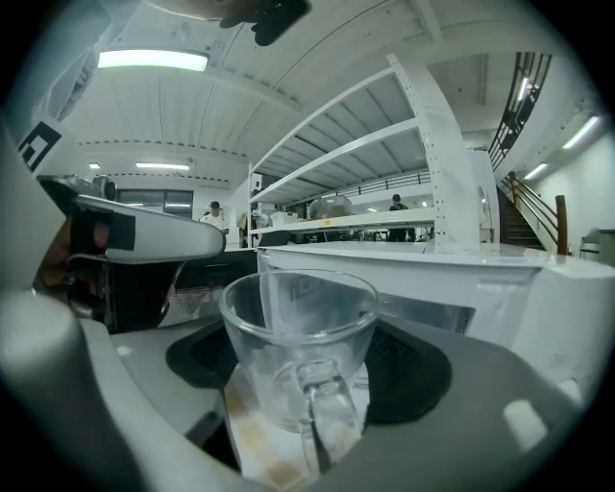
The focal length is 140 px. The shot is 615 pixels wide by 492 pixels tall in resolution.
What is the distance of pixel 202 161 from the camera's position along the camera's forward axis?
2.883 metres

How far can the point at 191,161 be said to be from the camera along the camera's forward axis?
2.736 m

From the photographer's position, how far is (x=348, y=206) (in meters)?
1.247

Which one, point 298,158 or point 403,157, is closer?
point 403,157

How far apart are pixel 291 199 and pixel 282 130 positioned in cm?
139.8

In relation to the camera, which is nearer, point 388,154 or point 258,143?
point 388,154

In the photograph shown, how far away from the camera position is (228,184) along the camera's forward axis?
14.513ft

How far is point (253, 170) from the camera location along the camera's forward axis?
1.716 metres

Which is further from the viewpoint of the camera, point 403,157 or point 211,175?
point 211,175

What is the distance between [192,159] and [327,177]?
11.639 feet

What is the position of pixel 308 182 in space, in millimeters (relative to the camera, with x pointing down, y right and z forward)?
(-553, 30, 1239)

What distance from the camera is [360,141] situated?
0.633m

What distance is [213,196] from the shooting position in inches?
164.69

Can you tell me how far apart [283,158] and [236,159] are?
84.91 inches

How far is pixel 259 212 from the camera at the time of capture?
5.192m

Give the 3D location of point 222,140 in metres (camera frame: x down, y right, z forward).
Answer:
(-2.016, -1.622, 2.255)

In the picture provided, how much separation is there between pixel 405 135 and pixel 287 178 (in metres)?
0.867
